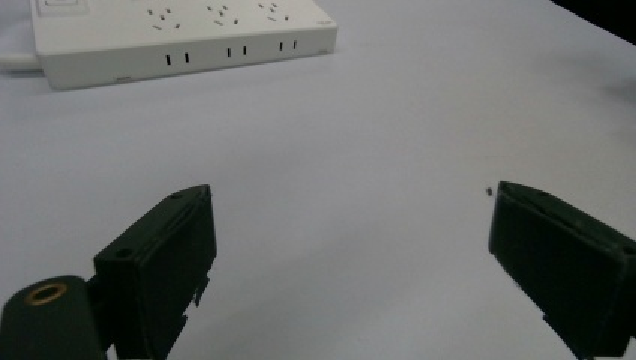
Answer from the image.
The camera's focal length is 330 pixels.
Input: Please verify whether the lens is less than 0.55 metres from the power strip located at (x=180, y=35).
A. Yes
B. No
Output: A.
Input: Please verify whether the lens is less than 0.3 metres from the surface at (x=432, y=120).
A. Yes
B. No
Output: A.
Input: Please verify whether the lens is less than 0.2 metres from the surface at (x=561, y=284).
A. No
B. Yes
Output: B.
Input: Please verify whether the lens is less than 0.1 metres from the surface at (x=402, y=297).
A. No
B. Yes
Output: A.
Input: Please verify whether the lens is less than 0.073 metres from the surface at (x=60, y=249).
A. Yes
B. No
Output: B.
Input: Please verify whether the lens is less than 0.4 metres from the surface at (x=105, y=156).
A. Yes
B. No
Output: A.
